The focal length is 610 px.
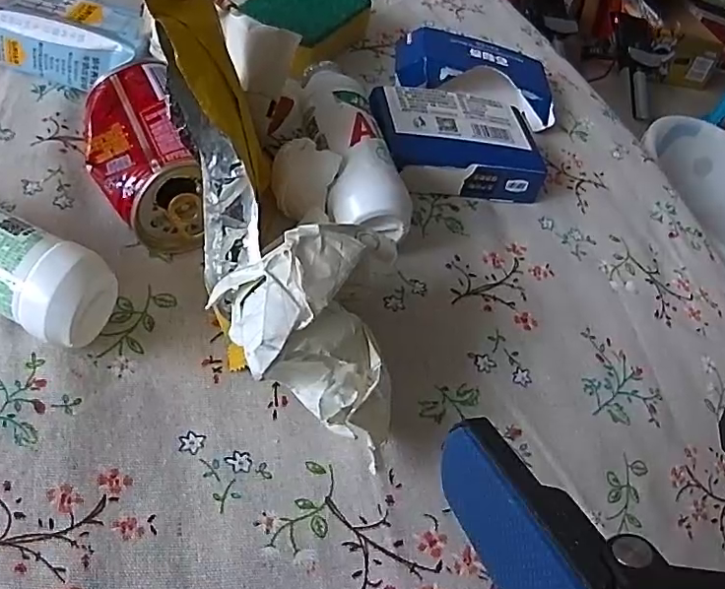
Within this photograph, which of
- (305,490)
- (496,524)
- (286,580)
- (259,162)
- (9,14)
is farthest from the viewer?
(9,14)

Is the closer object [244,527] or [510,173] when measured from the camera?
[244,527]

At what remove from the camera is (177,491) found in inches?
7.58

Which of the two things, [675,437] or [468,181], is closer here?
[675,437]

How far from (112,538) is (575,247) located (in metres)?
0.262

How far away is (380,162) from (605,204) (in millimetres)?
163

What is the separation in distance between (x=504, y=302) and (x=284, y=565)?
0.155 meters

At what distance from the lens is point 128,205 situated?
0.227 m

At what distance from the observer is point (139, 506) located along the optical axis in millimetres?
184

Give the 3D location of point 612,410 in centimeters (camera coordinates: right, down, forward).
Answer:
(11.7, 5.3, 25.8)

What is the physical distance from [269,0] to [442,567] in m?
0.331

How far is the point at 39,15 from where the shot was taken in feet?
0.909

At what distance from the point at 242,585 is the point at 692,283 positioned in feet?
0.963

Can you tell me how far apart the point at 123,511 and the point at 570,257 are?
0.808 ft

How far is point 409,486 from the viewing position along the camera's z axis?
216 millimetres

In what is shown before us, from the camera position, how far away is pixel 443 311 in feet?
0.881

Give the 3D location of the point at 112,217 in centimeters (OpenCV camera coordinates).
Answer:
(-11.2, -3.5, 25.6)

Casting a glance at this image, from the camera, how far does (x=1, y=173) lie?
24.9cm

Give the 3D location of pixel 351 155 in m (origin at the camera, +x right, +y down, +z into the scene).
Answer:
(-0.004, -0.062, 0.265)

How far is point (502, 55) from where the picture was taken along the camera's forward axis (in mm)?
392

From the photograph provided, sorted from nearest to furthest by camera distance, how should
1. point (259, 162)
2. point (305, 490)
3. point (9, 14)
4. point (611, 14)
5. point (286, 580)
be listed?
point (286, 580), point (305, 490), point (259, 162), point (9, 14), point (611, 14)

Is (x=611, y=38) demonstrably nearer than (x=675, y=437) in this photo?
No

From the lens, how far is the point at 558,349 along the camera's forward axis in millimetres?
271
